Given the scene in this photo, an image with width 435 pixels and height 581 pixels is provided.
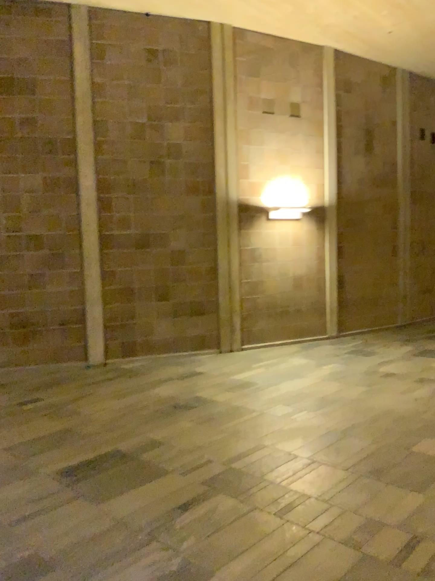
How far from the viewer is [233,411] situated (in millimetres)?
4449

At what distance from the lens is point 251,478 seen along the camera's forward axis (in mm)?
3117

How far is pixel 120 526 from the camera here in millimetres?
2607

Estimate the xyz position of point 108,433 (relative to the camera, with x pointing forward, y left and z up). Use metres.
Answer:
(3.98, 0.89, -1.23)

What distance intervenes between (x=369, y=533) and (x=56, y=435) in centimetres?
255

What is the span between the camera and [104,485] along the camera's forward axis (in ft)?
10.1

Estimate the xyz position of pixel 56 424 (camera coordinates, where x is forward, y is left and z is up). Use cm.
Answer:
(420, 139, -122)

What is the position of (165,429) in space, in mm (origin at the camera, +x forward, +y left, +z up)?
(4055, 429, -1212)

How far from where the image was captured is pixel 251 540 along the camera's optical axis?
8.05 feet

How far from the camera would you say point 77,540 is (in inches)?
98.3

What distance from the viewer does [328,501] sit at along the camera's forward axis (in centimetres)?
280

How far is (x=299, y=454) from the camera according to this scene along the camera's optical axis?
11.4ft

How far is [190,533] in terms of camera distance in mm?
2529

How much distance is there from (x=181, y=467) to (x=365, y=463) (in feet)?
4.10
